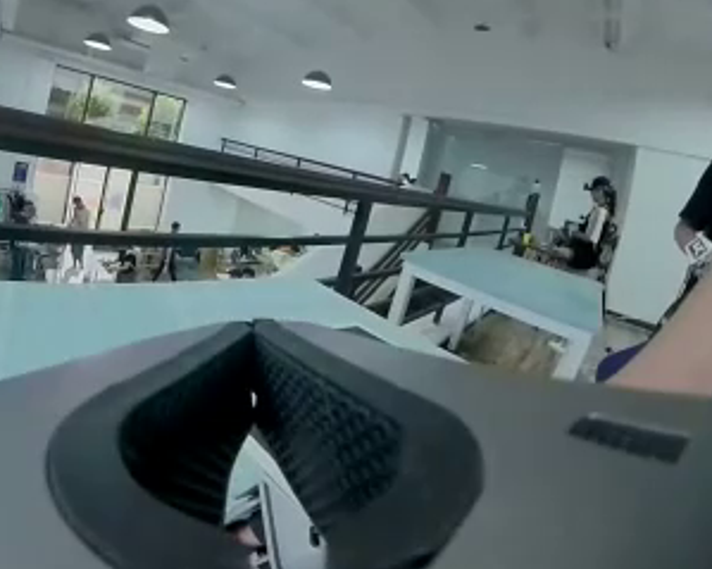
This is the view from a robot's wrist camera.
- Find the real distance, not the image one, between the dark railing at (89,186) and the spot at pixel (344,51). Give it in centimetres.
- 511.7 cm
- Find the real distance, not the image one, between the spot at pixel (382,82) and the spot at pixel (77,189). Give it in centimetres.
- 554.1 cm
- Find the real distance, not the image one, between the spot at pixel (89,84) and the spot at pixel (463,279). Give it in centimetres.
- 634.3 cm
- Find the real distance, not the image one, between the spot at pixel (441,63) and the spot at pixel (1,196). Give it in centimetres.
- 758.2 cm
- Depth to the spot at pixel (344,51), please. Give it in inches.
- 204.4 in
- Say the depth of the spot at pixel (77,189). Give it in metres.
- 4.729 m
